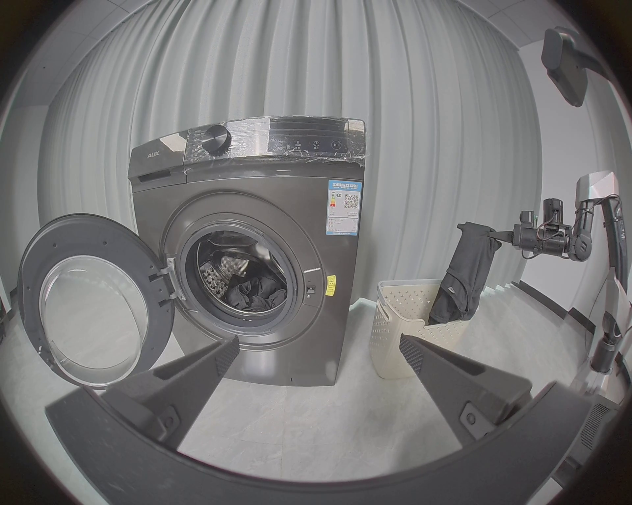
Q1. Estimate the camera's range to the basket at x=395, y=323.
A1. 19.7 inches

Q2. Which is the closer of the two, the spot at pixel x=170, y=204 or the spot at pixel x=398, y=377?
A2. the spot at pixel x=170, y=204

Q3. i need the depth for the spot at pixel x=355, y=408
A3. 18.7 inches

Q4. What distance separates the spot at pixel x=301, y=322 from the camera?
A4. 17.1 inches

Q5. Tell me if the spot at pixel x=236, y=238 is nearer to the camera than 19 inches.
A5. no

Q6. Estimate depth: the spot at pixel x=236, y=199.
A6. 13.1 inches

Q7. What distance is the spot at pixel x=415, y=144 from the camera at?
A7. 29.7 inches

